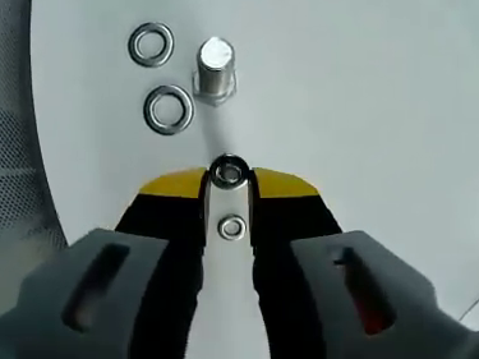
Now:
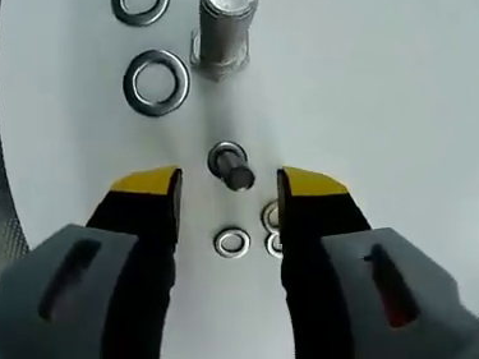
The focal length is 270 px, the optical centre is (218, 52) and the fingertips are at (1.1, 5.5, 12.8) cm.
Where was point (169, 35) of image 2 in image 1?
[175, 73]
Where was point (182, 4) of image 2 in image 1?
[183, 49]
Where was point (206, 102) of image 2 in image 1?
[208, 123]
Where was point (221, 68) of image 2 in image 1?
[216, 97]
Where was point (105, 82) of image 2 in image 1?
[128, 111]
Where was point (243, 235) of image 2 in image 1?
[241, 221]
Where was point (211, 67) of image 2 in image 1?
[209, 97]
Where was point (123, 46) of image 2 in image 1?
[140, 83]
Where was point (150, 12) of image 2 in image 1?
[159, 55]
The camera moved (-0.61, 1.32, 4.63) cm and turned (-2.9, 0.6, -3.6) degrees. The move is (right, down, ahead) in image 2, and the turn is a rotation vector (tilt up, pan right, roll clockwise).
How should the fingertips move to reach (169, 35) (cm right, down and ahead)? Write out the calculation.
Match in image 1: (175, 73)
Lens distortion: small
Corrected for the turn = (175, 73) rotated by (2.9, -0.6, 3.6) degrees = (171, 57)
Shift in y = 57 - 35 = 22 px
Pixels from centre = 57 - 52 = 5 px
Depth = (focal length * move down - pixels from centre * move ahead) / shift = (270 * 1.32 - 5 * 4.63) / 22 = (356.4 - 23.15) / 22 = 333.25 / 22 = 15.1 cm
Right of the camera = (x - centre x) * depth / focal length = (169 - 218) * 15.1 / 270 = -2.7 cm
Down from the camera = (y - centre y) * depth / focal length = (35 - 52) * 15.1 / 270 = -1.0 cm
From the fingertips = (right, down, depth) - fingertips = (-2.7, -1.0, 15.1) - (1.1, 5.5, 12.8) = (-3.8, -6.5, 2.3) cm
Would closing now pinch that exact spot? no
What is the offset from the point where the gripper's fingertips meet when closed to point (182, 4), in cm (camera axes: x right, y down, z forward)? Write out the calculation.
Match in image 1: (183, 49)
Lens distortion: small
Corrected for the turn = (183, 49) rotated by (2.9, -0.6, 3.6) degrees = (181, 33)
Shift in y = 33 - 4 = 29 px
Pixels from centre = 33 - 52 = -19 px
Depth = (focal length * move down - pixels from centre * move ahead) / shift = (270 * 1.32 - (-19) * 4.63) / 29 = (356.4 - (-87.97)) / 29 = 444.37 / 29 = 15.3 cm
Right of the camera = (x - centre x) * depth / focal length = (182 - 218) * 15.3 / 270 = -2.0 cm
Down from the camera = (y - centre y) * depth / focal length = (4 - 52) * 15.3 / 270 = -2.7 cm
From the fingertips = (right, down, depth) - fingertips = (-2.0, -2.7, 15.3) - (1.1, 5.5, 12.8) = (-3.1, -8.2, 2.5) cm
Would closing now pinch that exact spot? no
